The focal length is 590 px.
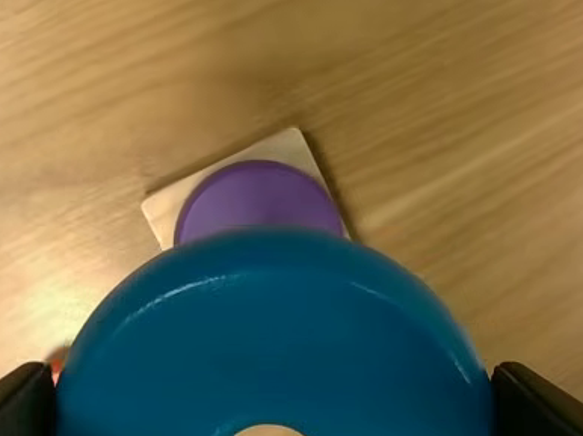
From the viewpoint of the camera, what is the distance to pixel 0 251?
11.19 inches

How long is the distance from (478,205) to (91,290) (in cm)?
20.7

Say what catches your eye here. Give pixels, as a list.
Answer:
- dark blue ring [274, 294]

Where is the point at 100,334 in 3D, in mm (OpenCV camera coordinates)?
(-26, 16, 79)

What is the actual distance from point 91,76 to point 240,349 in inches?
9.34

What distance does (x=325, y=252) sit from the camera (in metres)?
0.082

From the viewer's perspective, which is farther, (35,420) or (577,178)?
(577,178)

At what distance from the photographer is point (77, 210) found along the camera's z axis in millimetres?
288

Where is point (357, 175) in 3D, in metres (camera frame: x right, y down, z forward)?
(0.034, -0.022, 0.308)

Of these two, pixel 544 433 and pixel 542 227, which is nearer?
pixel 544 433

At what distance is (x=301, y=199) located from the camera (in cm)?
26.6

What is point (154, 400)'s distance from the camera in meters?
0.079

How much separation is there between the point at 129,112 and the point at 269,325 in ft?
0.756

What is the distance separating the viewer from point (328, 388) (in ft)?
0.262

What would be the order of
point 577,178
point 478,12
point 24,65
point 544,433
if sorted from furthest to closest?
point 577,178
point 478,12
point 24,65
point 544,433

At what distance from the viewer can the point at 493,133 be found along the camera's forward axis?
31.7 centimetres

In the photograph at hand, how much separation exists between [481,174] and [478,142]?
1.7 centimetres

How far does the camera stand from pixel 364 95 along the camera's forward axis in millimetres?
303
